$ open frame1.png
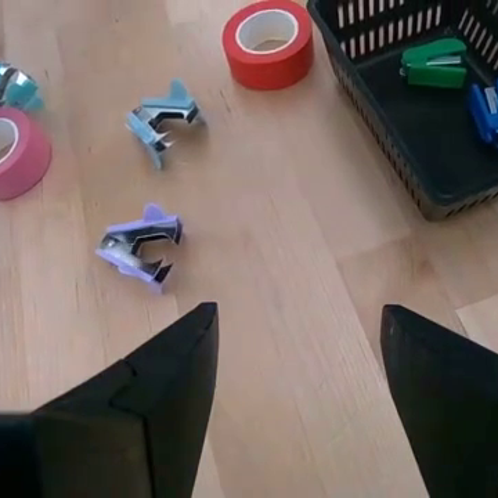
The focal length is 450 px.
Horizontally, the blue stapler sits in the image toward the right.
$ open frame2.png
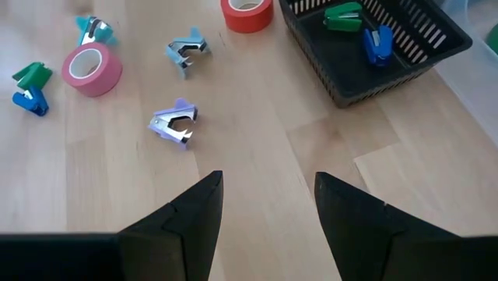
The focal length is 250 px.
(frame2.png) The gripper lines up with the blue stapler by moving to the right.
